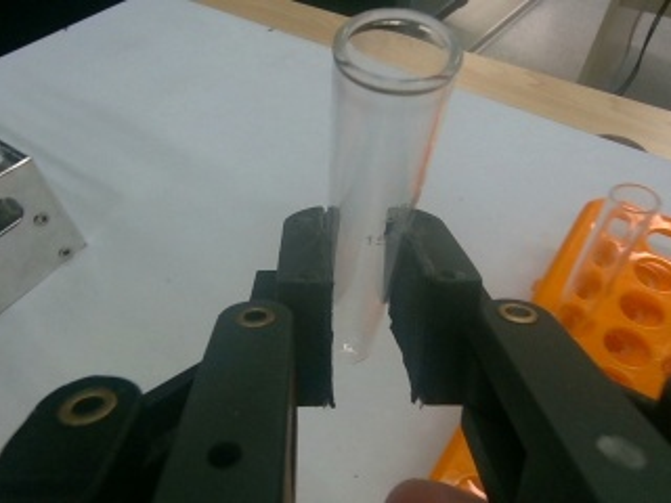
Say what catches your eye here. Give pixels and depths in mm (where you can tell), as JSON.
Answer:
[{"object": "clear glass test tube", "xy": [386, 158]}, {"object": "orange rack", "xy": [661, 315], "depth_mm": 199}]

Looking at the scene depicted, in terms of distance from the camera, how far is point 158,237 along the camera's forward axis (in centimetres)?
30.0

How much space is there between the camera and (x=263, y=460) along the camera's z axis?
48 millimetres

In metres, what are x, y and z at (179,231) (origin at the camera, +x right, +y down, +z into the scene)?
(-0.105, -0.013, 0.303)

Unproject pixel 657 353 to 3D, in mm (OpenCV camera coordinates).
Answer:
(131, 42, 187)

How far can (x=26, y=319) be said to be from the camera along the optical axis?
0.858 ft

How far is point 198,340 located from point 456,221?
6.98 inches

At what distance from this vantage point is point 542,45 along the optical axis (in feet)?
5.985

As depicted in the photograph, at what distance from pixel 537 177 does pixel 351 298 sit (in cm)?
27.7

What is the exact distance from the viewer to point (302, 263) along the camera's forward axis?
0.084 meters

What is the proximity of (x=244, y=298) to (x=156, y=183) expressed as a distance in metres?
0.129

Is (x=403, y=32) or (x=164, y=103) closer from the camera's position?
(x=403, y=32)

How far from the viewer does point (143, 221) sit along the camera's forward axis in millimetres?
309

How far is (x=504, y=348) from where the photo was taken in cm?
6.6

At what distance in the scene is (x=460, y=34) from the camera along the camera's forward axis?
1878 mm

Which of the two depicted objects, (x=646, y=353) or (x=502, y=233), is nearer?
(x=646, y=353)

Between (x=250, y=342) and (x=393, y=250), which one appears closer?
(x=250, y=342)

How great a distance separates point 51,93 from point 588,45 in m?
1.995
